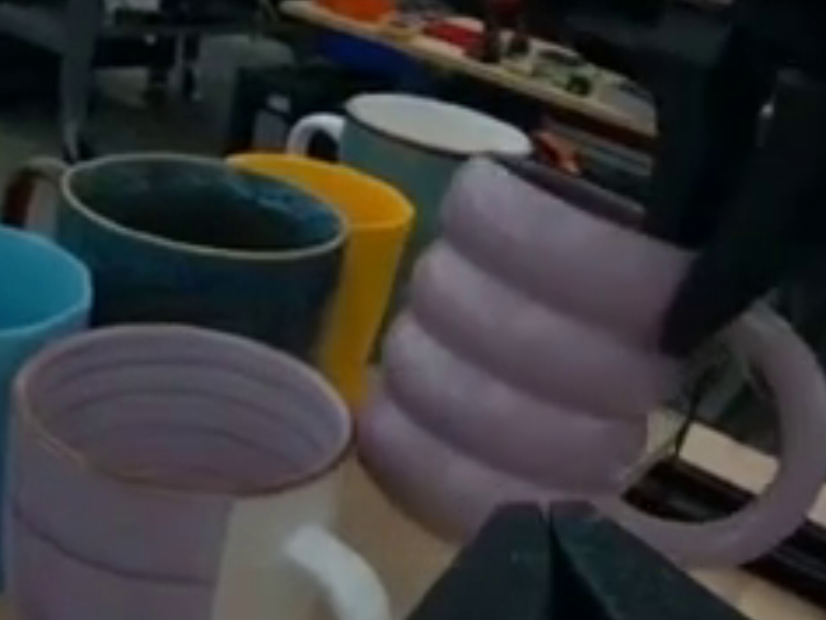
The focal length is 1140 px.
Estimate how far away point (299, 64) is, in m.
3.406
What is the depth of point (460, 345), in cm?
32.7
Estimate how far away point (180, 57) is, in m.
4.261
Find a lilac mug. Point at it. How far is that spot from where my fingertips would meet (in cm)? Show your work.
Where the fingertips would meet: at (563, 566), depth: about 11.0 cm
Lilac mug: at (176, 551), depth: about 25.6 cm
Forward = object depth - fingertip depth = 25.6 - 11.0 = 14.6 cm
Right of the fingertips: about -7.4 cm
Down from the fingertips: about 2.2 cm
Total distance = sqrt(forward^2 + right^2 + down^2) = sqrt(14.6^2 + (-7.4)^2 + 2.2^2) = 16.5 cm
